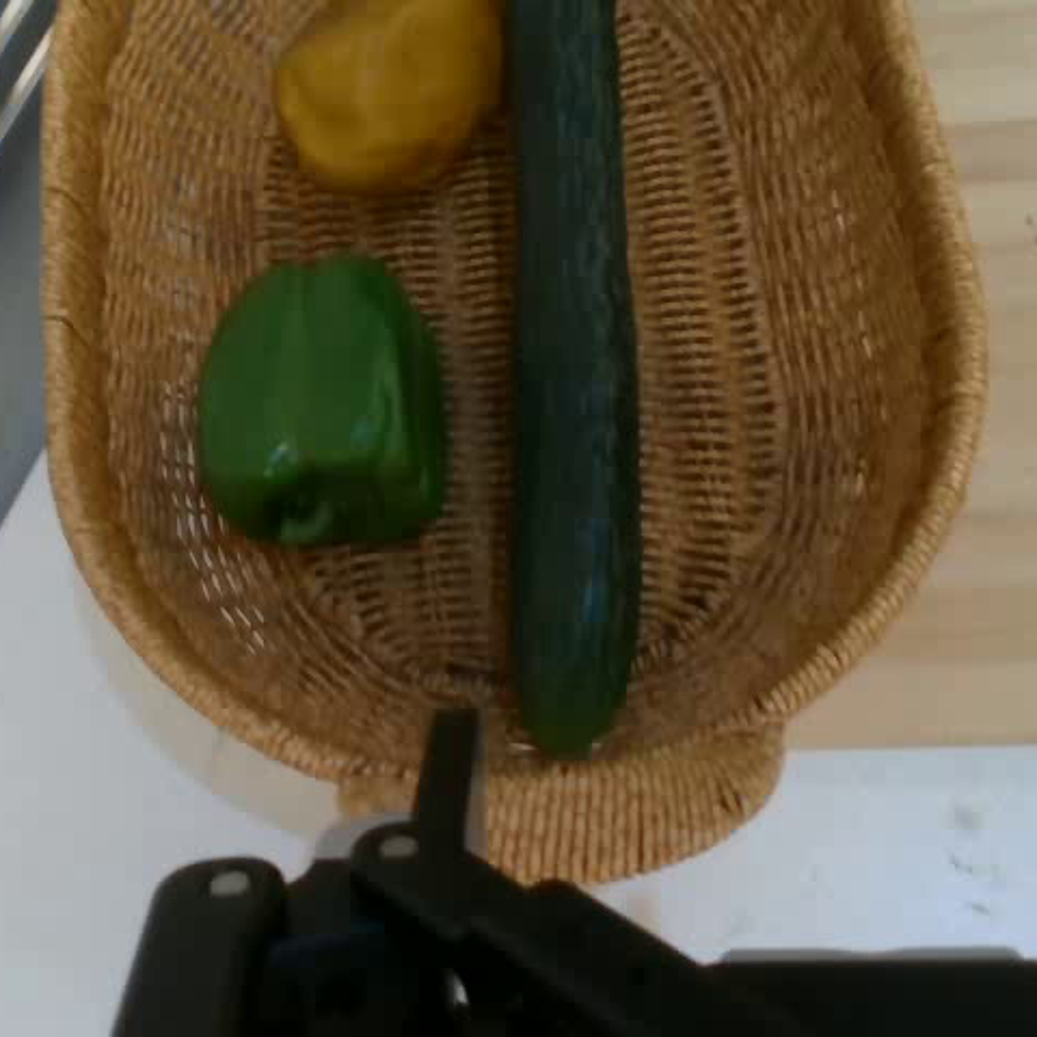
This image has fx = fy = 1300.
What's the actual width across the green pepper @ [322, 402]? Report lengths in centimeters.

roughly 7.7 centimeters

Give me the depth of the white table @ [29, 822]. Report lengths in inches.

Approximately 16.6 inches.

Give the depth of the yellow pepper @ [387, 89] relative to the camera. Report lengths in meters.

0.412 meters, roughly.

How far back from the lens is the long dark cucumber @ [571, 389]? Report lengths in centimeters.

The camera is 38.5 centimeters from the long dark cucumber @ [571, 389].

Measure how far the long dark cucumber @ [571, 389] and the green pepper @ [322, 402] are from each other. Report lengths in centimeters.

7.3 centimeters

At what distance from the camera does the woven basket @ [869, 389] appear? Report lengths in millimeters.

407 millimeters.

